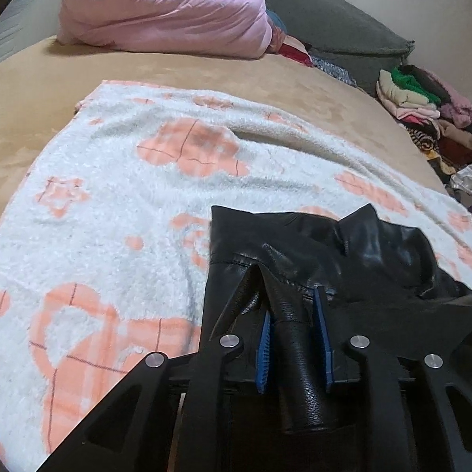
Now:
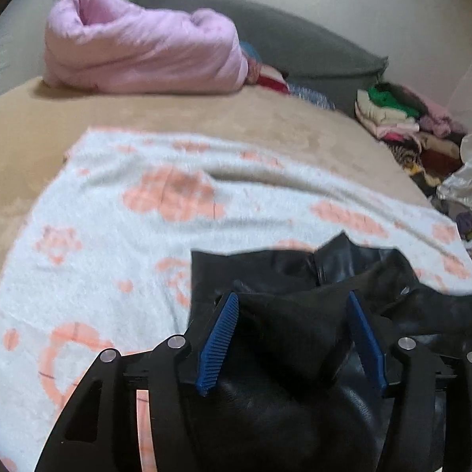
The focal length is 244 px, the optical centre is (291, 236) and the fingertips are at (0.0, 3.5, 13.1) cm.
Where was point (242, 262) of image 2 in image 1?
[269, 223]
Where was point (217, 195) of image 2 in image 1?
[240, 152]
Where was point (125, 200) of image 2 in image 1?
[140, 151]
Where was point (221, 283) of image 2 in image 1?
[246, 244]
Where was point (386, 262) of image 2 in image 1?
[407, 241]
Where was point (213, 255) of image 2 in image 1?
[238, 213]
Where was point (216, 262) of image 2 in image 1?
[240, 221]
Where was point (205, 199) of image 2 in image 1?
[228, 155]
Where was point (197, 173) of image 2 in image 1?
[220, 128]
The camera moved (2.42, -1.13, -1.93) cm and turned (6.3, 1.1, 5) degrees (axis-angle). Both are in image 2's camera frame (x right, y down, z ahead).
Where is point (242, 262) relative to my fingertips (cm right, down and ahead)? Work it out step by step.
Match in image 1: (269, 223)
Lens distortion: small
Without the rotation = (269, 223) rotated by (-6.3, -1.1, -5) degrees = (264, 252)
Shift in x = 264 - 242 = 22 px
Pixels from centre = 264 - 291 = -27 px
Depth = (focal length · move right - pixels from centre · move ahead) / shift = (244 · 2.42 - (-27) · (-1.93)) / 22 = (590.48 - 52.11) / 22 = 538.37 / 22 = 24.5 cm
Right of the camera = (x - centre x) · depth / focal length = (242 - 291) · 24.5 / 244 = -4.9 cm
Down from the camera = (y - centre y) · depth / focal length = (262 - 236) · 24.5 / 244 = 2.6 cm
Offset = (right, down, depth) - fingertips = (-4.9, 2.6, 24.5) - (0.0, 3.5, 13.1) = (-4.9, -0.9, 11.4) cm
If I closed now, would that point be between the fingertips? no
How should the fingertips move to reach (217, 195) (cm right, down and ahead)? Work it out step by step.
Match in image 1: (240, 152)
Lens distortion: small
Without the rotation = (240, 152) rotated by (-6.3, -1.1, -5) degrees = (231, 185)
Shift in x = 231 - 217 = 14 px
Pixels from centre = 231 - 291 = -60 px
Depth = (focal length · move right - pixels from centre · move ahead) / shift = (244 · 2.42 - (-60) · (-1.93)) / 14 = (590.48 - 115.8) / 14 = 474.68 / 14 = 33.9 cm
Right of the camera ≈ -10.7 cm
Down from the camera ≈ -5.9 cm
Offset = (right, down, depth) - fingertips = (-10.7, -5.9, 33.9) - (0.0, 3.5, 13.1) = (-10.7, -9.4, 20.8) cm
If I closed now, would that point be between the fingertips? no
